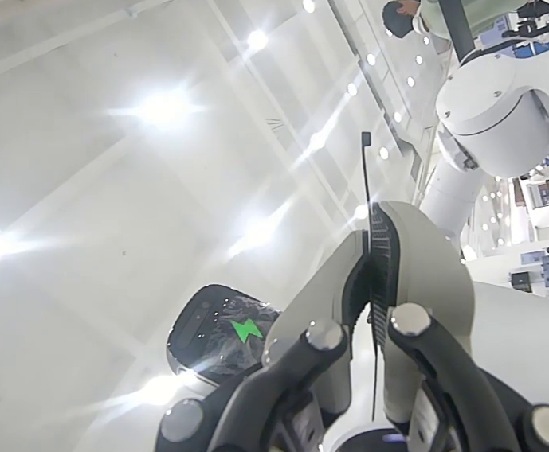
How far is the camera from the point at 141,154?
11.543 ft

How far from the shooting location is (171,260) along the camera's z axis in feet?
11.710

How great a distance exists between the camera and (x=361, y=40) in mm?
5781

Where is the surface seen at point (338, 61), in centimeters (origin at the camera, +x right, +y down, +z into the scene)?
(97.1, -239.0, 542.5)

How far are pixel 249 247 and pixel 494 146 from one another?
12.523 feet

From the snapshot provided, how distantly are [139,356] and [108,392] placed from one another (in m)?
0.330

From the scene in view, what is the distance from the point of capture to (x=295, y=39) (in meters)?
4.886

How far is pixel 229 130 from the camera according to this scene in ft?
13.405

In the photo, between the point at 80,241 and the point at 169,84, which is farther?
the point at 169,84

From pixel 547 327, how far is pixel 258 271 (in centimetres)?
375.9

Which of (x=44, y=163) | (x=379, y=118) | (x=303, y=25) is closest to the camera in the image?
(x=44, y=163)

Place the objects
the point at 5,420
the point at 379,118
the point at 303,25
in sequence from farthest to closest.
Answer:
the point at 379,118 > the point at 303,25 > the point at 5,420

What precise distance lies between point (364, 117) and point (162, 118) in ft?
10.539

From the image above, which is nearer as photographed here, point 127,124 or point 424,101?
point 127,124

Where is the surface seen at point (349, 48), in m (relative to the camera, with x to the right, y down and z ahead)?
(1.174, -2.687, 5.620)

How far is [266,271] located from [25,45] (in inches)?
108.88

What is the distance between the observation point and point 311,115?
4.926 metres

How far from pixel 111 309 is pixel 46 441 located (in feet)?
3.182

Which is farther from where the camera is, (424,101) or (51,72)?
(424,101)

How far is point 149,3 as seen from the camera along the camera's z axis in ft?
12.072

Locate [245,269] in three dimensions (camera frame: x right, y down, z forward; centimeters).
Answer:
(-23.7, 43.6, 403.6)

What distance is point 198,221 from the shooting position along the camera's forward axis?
12.373 ft

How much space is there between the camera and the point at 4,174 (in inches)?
115.40
